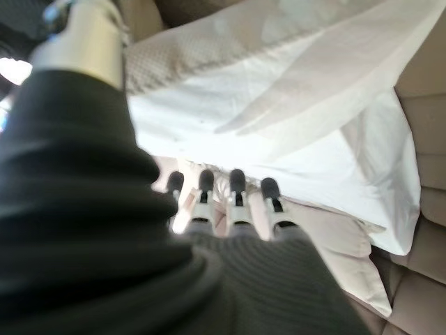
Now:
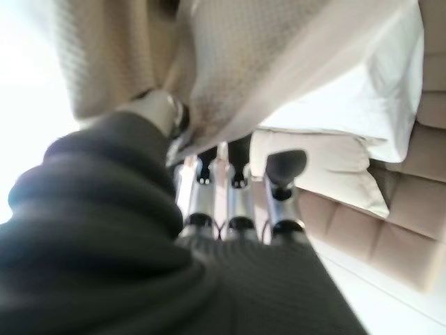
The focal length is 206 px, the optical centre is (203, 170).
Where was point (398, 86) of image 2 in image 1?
[390, 178]
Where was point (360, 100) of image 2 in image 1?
[352, 184]
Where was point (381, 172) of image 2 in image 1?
[386, 263]
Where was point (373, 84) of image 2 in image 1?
[362, 172]
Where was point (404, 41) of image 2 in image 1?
[392, 139]
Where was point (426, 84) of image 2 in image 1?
[423, 180]
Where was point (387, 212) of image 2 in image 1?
[390, 311]
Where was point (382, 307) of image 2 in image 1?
out of view
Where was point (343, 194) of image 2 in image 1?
[344, 279]
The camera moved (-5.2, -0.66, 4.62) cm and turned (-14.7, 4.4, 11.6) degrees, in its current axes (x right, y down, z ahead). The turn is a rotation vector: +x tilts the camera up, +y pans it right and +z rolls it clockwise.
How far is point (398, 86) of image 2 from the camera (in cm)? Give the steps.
Match in image 1: (390, 178)
Lens distortion: too large to triangulate
Depth by eye ~ 48.7 cm
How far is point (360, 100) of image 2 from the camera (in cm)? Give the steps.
Match in image 1: (352, 184)
Lens distortion: small
Without the rotation = (352, 184) rotated by (14.7, -4.4, -11.6) degrees = (328, 103)
Parallax in x = 328 - 360 = -32 px
Pixels from centre = 328 - 203 = 125 px
Depth = (focal length * move right - pixels from centre * move ahead) / parallax = (206 * (-5.2) - 125 * 4.62) / (-32) = (-1071.2 - 577.5) / (-32) = -1648.7 / (-32) = 51.5 cm
